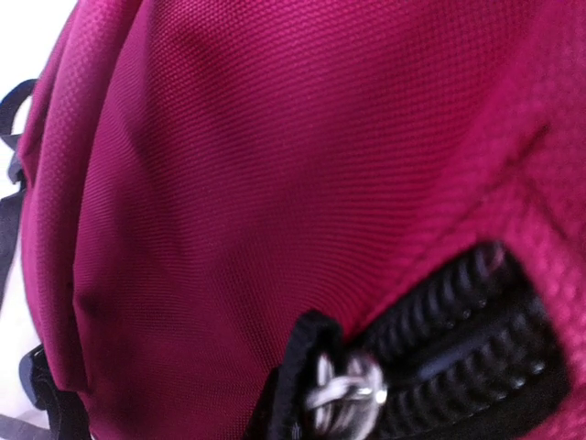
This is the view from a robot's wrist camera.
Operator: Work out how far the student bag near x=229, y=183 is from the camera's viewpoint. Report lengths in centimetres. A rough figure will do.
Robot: The student bag near x=229, y=183 sits about 9 cm away.
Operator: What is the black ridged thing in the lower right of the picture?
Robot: It is a chunky black zipper.
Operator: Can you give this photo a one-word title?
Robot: Backpack
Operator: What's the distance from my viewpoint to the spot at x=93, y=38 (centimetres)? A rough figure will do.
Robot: Around 7 cm.
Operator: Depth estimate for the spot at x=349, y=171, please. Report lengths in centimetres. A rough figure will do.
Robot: About 8 cm.
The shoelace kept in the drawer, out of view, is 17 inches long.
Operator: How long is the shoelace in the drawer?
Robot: 17 inches
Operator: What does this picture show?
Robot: It is a close-up of a magenta fabric bag with a chunky black zipper, a silver-coloured zipper slider and dark straps at the left edge.
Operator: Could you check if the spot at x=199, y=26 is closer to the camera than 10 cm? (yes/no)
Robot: yes
